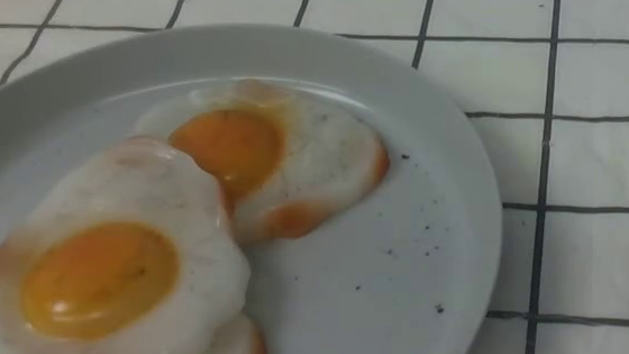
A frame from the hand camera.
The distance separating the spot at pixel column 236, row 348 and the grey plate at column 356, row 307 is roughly 3 centimeters.
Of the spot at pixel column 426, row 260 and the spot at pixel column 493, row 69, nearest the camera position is the spot at pixel column 426, row 260.
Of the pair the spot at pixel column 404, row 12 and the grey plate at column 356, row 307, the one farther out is the spot at pixel column 404, row 12.
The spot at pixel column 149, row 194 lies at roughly 30 centimeters from the camera.
